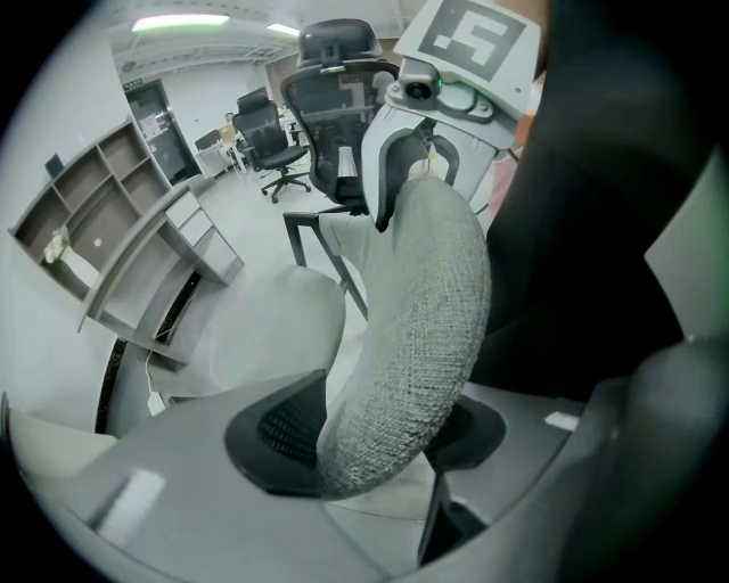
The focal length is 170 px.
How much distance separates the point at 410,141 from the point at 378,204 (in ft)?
0.23

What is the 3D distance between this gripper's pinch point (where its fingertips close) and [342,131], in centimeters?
98.4

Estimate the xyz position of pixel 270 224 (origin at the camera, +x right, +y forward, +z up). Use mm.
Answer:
(-893, 1487, 633)

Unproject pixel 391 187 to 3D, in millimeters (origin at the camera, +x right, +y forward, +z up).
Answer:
(27, 148, 98)

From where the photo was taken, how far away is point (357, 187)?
903mm

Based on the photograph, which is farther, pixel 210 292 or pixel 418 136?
pixel 210 292

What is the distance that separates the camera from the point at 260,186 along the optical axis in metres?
2.07

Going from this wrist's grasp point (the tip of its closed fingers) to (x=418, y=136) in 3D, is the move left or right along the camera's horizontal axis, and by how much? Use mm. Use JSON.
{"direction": "right", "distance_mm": 43}

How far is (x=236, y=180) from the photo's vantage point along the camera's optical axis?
244.6 cm

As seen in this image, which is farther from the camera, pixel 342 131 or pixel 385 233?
pixel 342 131

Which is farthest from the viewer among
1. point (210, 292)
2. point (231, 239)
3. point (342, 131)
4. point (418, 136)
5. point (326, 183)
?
point (231, 239)

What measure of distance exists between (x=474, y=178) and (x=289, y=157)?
1988 mm

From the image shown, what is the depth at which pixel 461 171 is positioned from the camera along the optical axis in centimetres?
11.2

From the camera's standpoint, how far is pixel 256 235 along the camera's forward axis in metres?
1.42

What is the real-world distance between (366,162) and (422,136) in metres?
0.06

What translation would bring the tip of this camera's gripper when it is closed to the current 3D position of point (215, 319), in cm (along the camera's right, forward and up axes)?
(-102.8, 85.8, -15.1)

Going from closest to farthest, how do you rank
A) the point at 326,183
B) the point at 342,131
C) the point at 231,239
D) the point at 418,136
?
the point at 418,136 → the point at 342,131 → the point at 326,183 → the point at 231,239

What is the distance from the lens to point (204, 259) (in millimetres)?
891

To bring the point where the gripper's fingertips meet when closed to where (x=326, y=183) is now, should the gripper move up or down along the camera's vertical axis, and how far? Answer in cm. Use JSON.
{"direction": "up", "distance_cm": 67.3}

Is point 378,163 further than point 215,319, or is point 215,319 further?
point 215,319

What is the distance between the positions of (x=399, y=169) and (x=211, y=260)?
53.00 inches

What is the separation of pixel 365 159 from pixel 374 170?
1.4 centimetres

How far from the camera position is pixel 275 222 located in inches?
58.99

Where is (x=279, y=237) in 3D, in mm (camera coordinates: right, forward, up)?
(-720, 1367, 457)

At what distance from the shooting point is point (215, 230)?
924 mm

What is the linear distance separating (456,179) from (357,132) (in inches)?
34.00

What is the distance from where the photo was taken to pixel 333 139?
2.247 ft
